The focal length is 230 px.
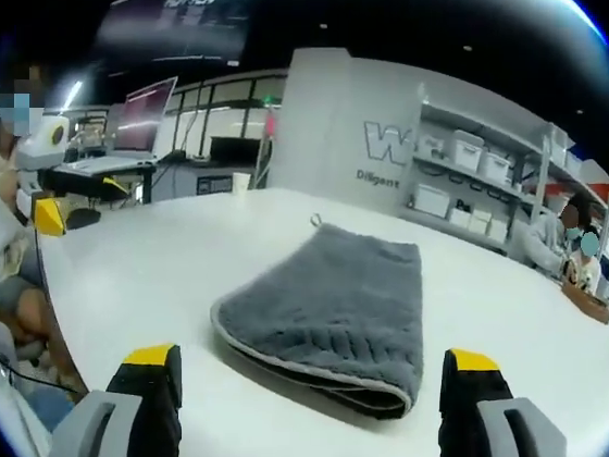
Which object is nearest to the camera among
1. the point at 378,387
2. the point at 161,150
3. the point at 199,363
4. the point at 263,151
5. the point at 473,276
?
the point at 378,387

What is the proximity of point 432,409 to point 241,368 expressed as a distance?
0.17 m

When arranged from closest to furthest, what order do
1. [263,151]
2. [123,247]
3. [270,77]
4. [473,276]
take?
[123,247]
[473,276]
[263,151]
[270,77]

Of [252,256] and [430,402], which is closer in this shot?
[430,402]

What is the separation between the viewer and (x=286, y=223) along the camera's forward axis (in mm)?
607

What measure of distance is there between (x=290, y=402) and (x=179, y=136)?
5275 mm

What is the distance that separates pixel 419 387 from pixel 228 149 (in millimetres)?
3674

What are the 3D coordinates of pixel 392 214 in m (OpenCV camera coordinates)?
(1.053, -0.175, 2.640)

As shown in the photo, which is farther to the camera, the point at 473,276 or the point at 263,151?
the point at 263,151

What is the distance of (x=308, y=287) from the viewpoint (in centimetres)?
26.1

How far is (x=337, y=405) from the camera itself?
0.14 metres

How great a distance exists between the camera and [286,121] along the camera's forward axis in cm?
276.0

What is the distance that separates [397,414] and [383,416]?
0.44 inches

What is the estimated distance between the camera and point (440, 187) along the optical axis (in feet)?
7.72

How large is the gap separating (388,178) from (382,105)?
3.087 feet

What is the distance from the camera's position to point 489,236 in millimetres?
1912

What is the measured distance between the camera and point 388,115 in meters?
2.42

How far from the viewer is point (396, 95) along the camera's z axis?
7.623 ft

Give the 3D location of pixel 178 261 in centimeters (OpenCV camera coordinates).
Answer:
(-18.8, 4.7, 30.6)

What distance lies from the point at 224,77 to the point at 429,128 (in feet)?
11.79

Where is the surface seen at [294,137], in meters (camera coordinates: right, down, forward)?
(-0.131, -1.164, 2.786)

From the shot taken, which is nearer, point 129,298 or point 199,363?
point 199,363

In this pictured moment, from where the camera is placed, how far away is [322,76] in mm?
2501
